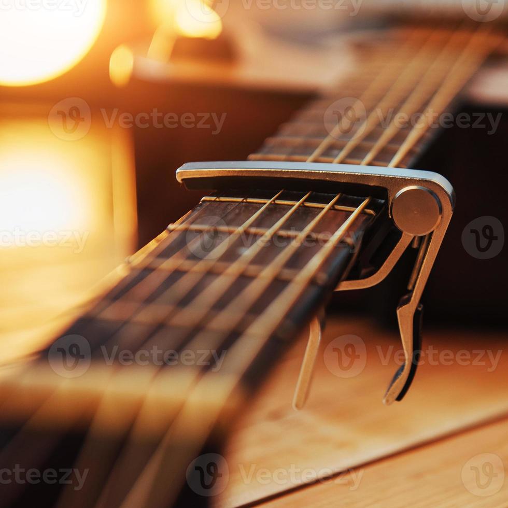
1. At what distance from the camera does the metal capo at (405, 211) appear? Measure in centimetres.
Close to 25.4cm.
2. depth of point (230, 330)
Measure in centimetres.
I'd estimate 20.4cm.
3. Find the depth of point (353, 174). Measure in centimetres.
It's 25.7cm away.
4. Where along the depth axis is point (372, 194), counting from the camera? Measure in centimetres.
Depth: 25.7cm.
5. Camera distance of point (131, 282)? Measure in centimetres.
The camera is 22.4cm from point (131, 282).
